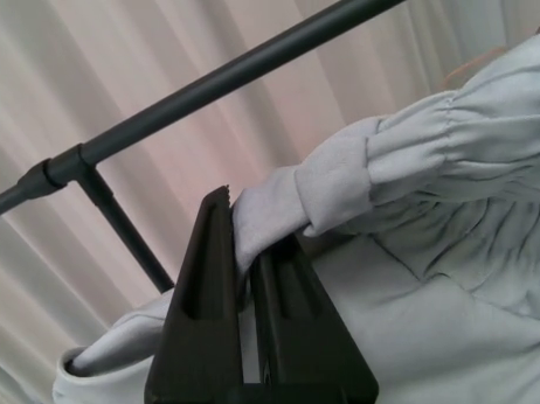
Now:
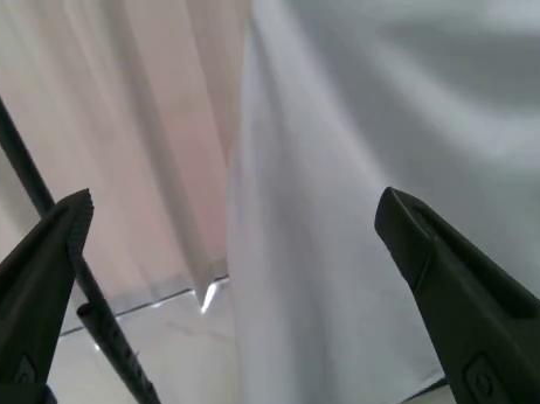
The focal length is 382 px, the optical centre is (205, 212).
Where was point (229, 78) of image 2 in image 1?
[373, 112]
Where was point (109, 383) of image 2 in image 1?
out of view
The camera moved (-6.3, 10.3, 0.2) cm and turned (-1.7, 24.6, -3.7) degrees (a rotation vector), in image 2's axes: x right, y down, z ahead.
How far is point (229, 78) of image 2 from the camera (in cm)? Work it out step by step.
Match in image 1: (373, 112)
Lens distortion: small
With the camera's turn undone = (373, 112) rotated by (1.7, -24.6, 3.7) degrees = (206, 114)
Disparity in y = 114 - 78 = 36 px
Pixels from centre = 114 - 212 = -98 px
Depth = (focal length × move down - pixels from centre × move ahead) / disparity = (382 × 10.3 - (-98) × 0.2) / 36 = (3934.6 - (-19.6)) / 36 = 3954.2 / 36 = 109.8 cm
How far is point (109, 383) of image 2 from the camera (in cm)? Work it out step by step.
Match in image 1: out of view, so can't triangulate
Depth by eye ≈ 126.5 cm
